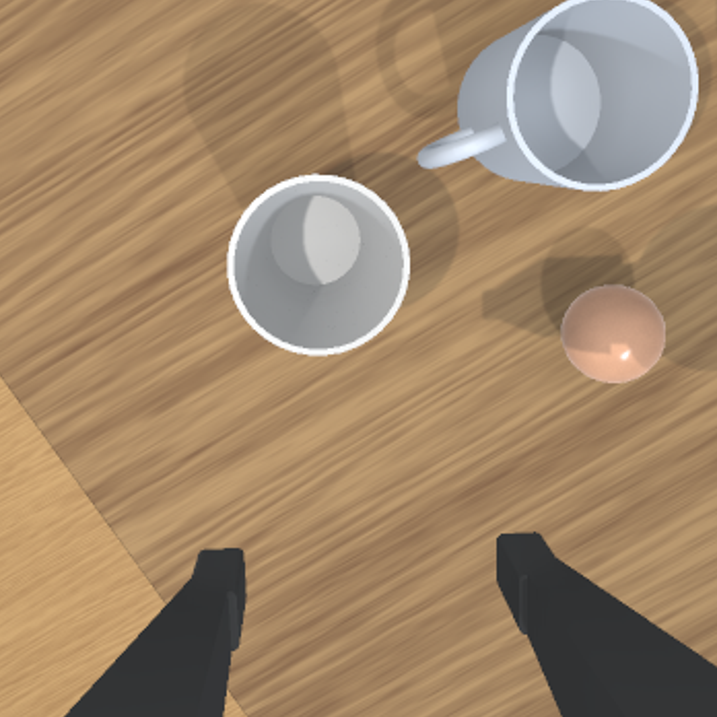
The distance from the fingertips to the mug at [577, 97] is 13.8 inches.
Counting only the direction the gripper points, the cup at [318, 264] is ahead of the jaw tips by 11.6 inches.
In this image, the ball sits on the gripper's right.
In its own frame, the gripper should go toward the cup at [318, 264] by 0.3 inches left and 1.4 inches up.
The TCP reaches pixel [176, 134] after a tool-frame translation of 3.5 inches left, 4.4 inches up and 11.6 inches forward.
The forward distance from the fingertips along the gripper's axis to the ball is 9.7 inches.
